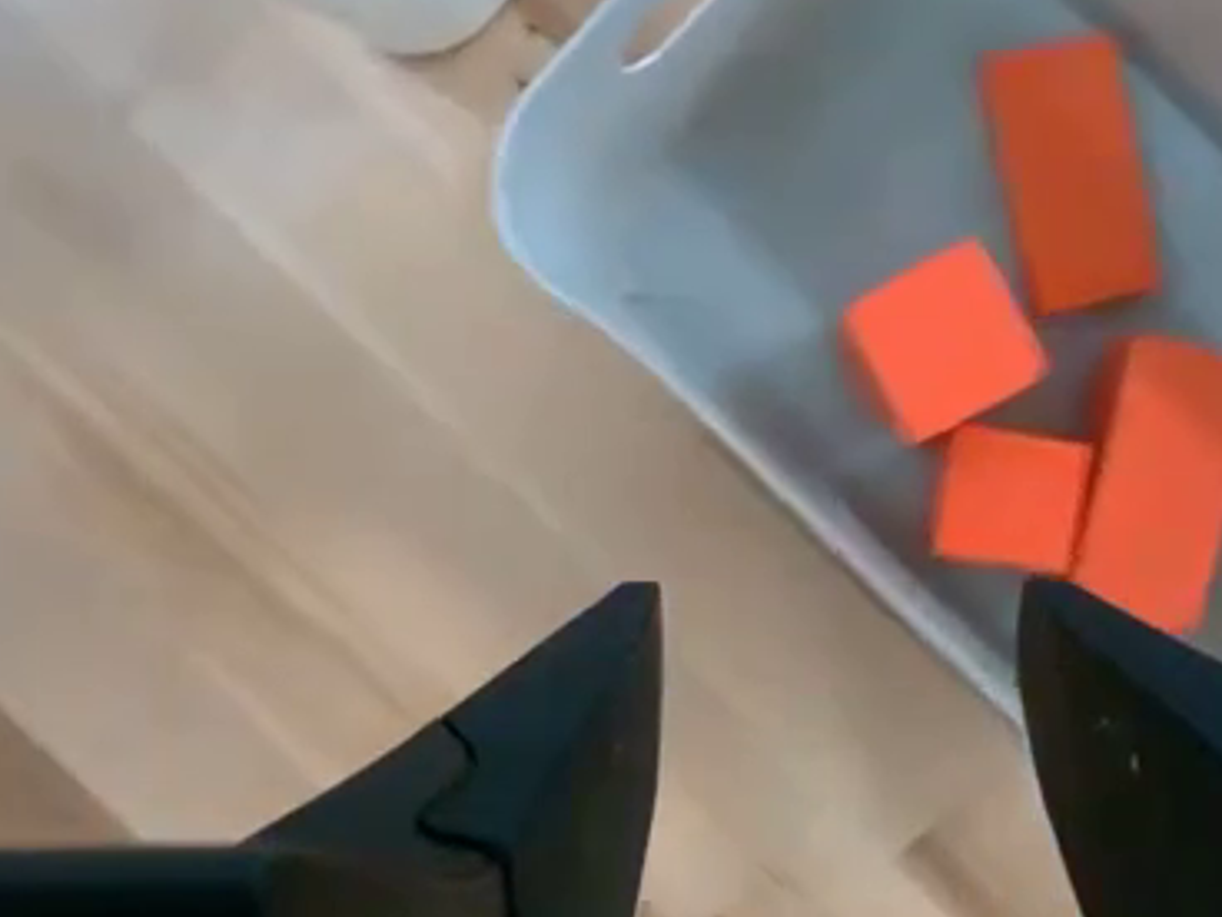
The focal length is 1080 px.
The blocks is where the trays at column 662, row 270 has to end up. Which way does it move, left or right?
right

Does one of the blocks span less than 0.8 inches in width? Reply YES or NO.
NO

